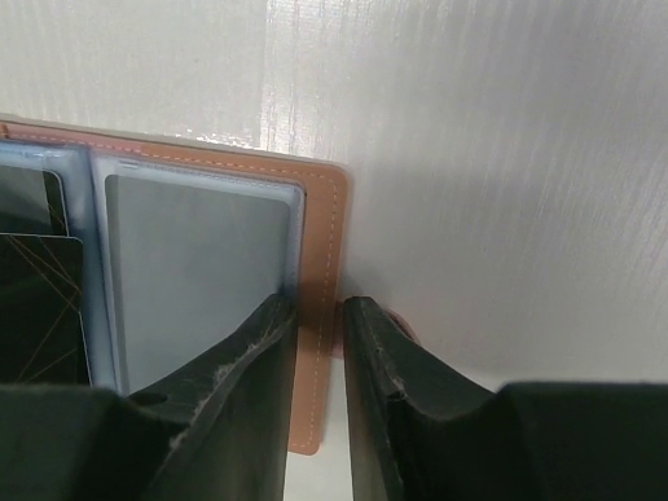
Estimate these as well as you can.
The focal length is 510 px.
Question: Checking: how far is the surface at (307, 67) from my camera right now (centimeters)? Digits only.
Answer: 12.8

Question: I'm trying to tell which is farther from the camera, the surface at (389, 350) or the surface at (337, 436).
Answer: surface at (337, 436)

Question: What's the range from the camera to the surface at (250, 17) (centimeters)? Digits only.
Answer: 12.5

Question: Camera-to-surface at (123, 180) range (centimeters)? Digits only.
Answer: 14.2

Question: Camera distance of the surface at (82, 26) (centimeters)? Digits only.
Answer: 13.2

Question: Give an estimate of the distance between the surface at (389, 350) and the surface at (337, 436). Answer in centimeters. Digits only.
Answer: 9.5

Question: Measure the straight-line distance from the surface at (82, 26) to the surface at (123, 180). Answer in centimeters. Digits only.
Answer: 4.2

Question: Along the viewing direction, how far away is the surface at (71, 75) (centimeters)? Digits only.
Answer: 13.8

